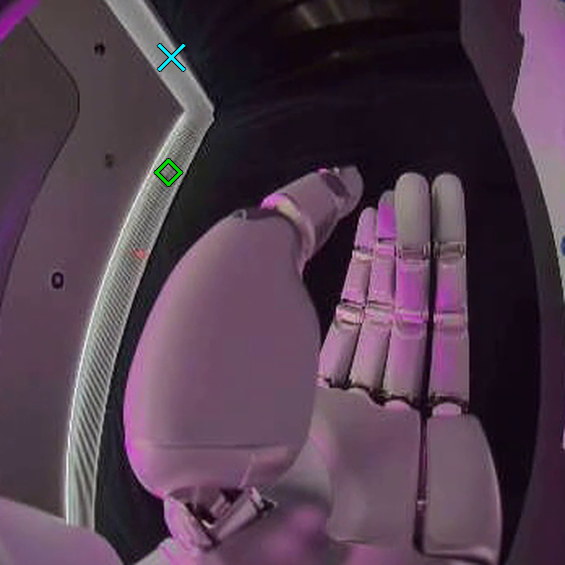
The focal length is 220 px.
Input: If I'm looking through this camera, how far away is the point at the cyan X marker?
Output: Around 129 centimeters
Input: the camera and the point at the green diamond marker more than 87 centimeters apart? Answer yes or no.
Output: Yes
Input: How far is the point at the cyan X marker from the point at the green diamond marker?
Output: Around 81 centimeters
